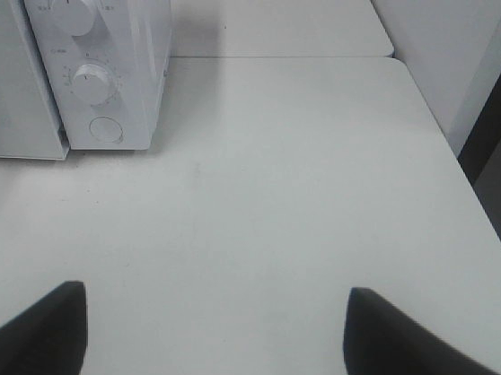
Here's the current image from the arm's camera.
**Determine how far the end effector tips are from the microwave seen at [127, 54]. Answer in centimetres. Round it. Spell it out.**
Thirty-six centimetres

